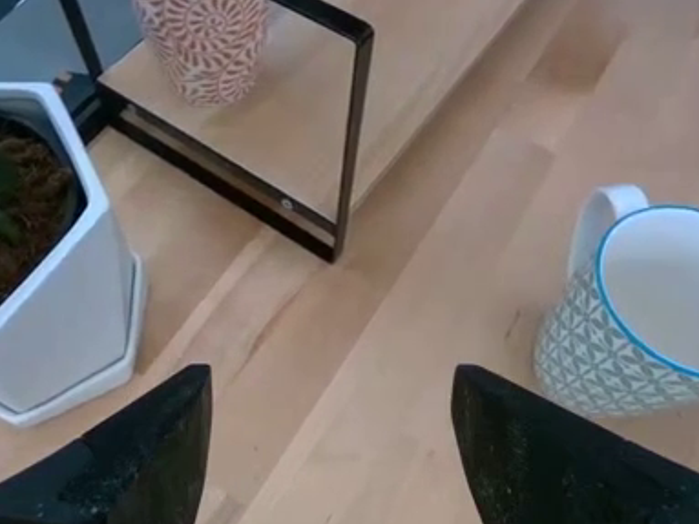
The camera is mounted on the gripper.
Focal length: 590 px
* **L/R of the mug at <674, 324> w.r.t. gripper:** right
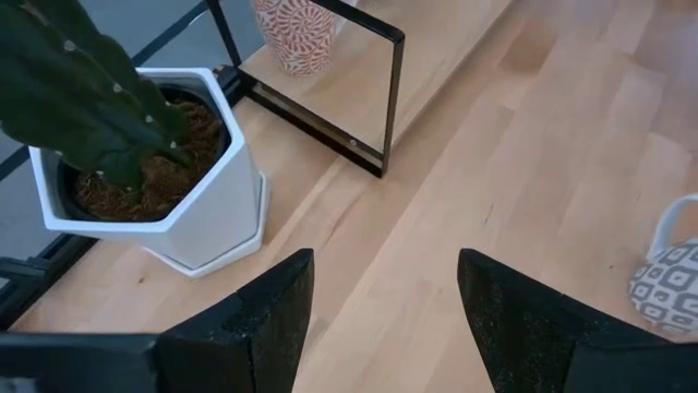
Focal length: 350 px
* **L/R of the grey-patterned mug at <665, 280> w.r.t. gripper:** right
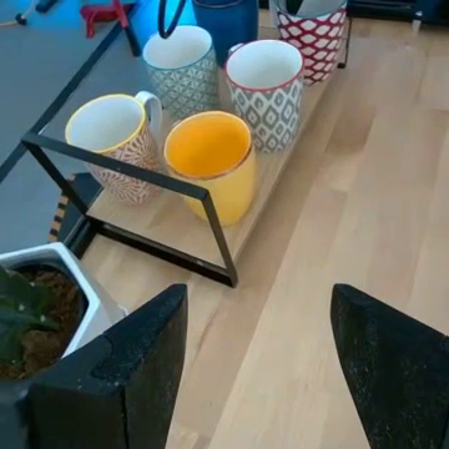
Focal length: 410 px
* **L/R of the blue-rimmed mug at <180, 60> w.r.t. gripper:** left
